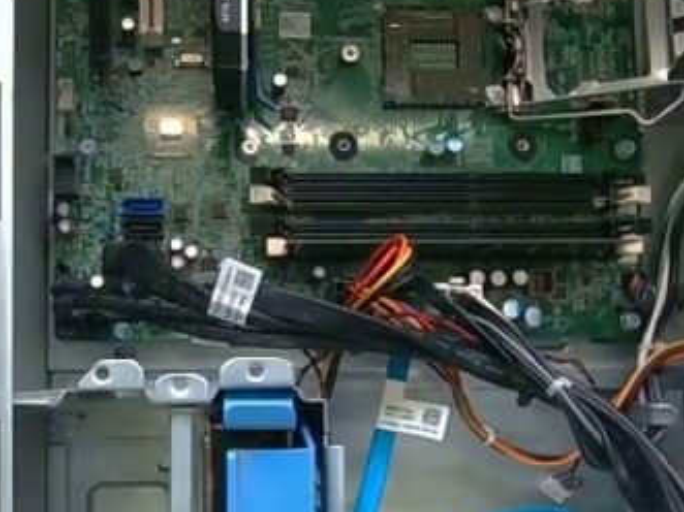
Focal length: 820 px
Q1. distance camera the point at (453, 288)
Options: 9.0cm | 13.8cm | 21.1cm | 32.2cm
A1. 32.2cm

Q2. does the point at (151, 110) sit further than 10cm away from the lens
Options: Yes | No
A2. Yes

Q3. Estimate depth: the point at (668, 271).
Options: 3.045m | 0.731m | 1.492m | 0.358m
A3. 0.358m

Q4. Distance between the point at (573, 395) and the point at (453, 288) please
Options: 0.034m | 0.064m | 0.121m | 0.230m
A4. 0.064m

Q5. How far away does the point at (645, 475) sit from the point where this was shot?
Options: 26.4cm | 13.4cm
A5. 26.4cm

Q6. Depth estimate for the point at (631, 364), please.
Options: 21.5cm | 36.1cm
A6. 36.1cm

